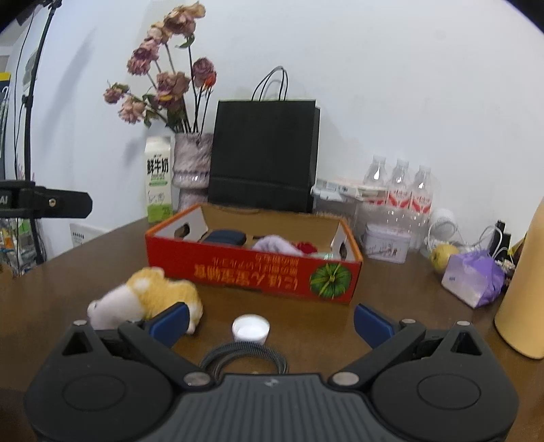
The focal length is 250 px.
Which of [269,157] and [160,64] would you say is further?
[160,64]

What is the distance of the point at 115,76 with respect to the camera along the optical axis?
2.277ft

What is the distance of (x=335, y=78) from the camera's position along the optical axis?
53.5 centimetres

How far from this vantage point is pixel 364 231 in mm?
549

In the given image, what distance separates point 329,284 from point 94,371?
0.322 metres

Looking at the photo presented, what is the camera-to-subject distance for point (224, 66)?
1.957 feet

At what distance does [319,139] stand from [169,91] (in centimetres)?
38.9

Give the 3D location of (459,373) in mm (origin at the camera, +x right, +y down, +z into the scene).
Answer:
(50, 34, 48)

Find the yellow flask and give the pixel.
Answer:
(524,289)

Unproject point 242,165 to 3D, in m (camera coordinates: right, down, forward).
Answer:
(-0.073, -0.190, 0.576)

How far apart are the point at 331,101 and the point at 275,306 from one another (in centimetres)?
52.6

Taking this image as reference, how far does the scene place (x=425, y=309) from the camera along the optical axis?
34.3 centimetres

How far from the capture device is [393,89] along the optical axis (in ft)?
1.643

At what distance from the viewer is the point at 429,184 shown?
53.0 cm

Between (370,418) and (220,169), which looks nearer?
(370,418)

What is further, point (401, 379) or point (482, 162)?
point (482, 162)

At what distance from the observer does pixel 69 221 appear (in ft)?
3.387

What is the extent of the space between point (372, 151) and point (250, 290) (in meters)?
0.467
